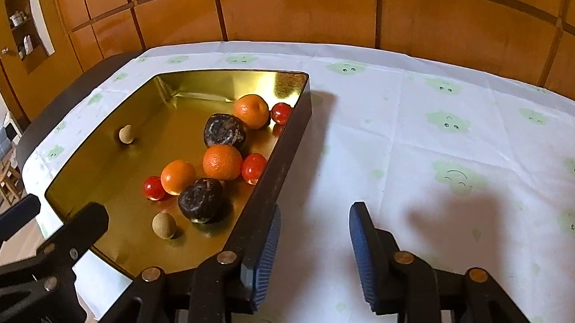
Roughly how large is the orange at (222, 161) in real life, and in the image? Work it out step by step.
Real size ≈ 3.4 cm
Opposite edges: (222, 144), (222, 180)
Apparent size = 180 − 144 = 36 px
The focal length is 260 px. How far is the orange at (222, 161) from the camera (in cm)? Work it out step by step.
Depth = focal length × real size ÷ apparent size = 260 × 3.4 ÷ 36 = 24.6 cm
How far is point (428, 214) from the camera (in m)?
0.219
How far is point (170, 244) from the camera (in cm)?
20.0
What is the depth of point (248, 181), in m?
0.239
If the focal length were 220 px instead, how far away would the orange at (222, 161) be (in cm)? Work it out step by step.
Depth = focal length × real size ÷ apparent size = 220 × 3.4 ÷ 36 = 20.8 cm
